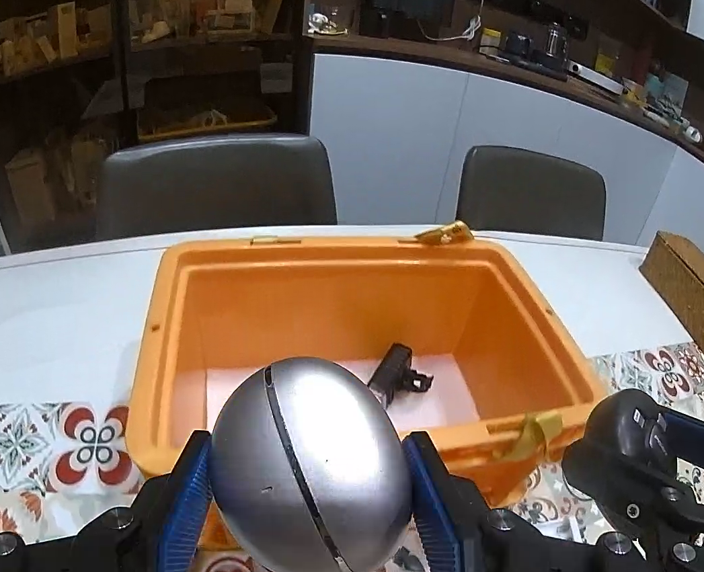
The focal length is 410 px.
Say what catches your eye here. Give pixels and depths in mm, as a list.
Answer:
- orange bin (536,308): 306 mm
- counter (44,308): 422 mm

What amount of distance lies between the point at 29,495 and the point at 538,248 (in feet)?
2.643

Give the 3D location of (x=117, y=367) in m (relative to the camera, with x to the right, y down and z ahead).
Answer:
(-0.242, 0.080, 0.373)

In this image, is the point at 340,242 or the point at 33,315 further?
the point at 33,315

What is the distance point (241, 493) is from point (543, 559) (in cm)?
7.0

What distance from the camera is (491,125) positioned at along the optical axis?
3.377 ft

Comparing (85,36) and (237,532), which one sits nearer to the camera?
(237,532)

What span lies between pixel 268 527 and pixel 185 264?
0.255 metres

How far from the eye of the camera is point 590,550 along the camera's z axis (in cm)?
6.4

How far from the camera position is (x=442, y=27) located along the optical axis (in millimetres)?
1194

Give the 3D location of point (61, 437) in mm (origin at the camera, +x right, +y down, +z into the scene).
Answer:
(-270, 136, 297)

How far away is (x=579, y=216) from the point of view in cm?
75.8

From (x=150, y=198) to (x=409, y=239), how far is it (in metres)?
0.429

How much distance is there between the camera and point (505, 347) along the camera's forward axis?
340 mm

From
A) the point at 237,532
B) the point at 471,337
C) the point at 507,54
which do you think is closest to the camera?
the point at 237,532

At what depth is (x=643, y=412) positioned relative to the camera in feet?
0.414

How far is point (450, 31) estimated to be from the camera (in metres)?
1.208

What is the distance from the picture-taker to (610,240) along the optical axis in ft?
4.861
